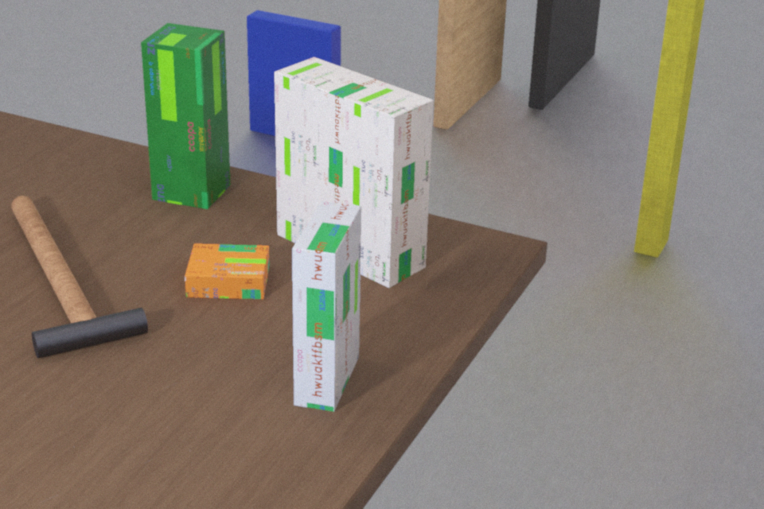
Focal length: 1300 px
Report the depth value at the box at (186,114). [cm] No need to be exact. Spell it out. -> One hundred fifty centimetres.
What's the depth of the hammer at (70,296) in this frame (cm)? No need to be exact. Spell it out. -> One hundred thirty-three centimetres.
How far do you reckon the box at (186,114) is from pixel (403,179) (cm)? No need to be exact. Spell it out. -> Thirty centimetres.
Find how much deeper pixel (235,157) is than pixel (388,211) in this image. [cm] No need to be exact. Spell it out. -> Two hundred thirty-nine centimetres.
